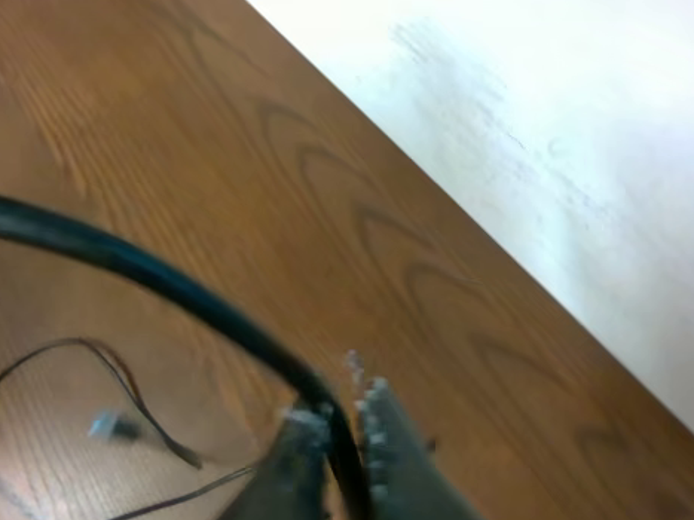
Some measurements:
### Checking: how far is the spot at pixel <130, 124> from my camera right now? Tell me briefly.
Its depth is about 60.7cm.

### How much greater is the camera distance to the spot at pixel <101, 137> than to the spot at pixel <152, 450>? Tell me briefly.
About 14.6cm.

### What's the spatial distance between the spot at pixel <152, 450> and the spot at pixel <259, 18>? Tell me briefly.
It comes to 60.3cm.

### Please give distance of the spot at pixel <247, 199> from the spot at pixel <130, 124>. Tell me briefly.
19.1cm or so.

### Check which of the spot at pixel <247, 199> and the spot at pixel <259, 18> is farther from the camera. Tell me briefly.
The farther one is the spot at pixel <259, 18>.

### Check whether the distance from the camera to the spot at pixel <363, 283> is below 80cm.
yes

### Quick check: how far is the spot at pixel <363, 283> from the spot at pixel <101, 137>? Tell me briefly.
About 37.6cm.

